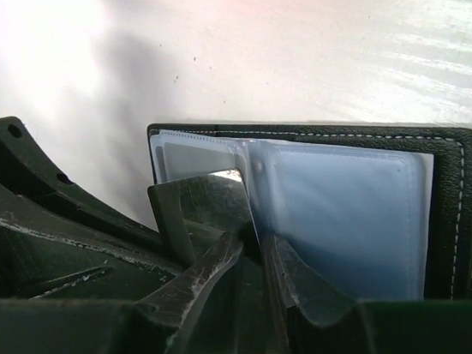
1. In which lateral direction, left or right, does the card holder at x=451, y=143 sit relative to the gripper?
Should be right.
